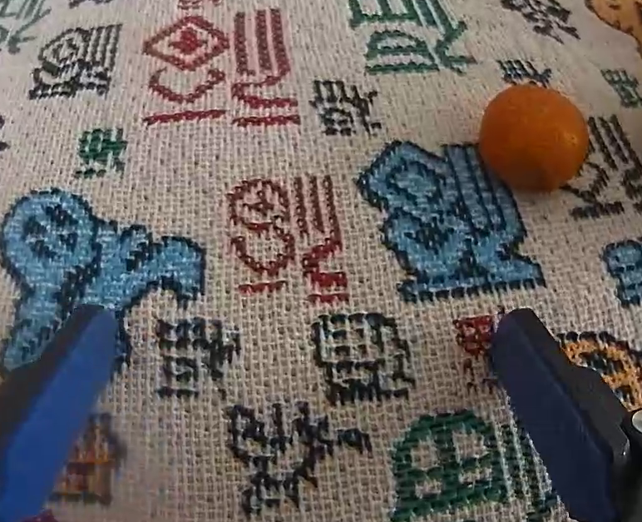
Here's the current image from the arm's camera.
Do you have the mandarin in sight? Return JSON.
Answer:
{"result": true}
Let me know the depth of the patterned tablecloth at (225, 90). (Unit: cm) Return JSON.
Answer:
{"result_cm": 15.4}
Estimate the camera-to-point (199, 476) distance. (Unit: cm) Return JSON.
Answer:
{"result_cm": 10.2}
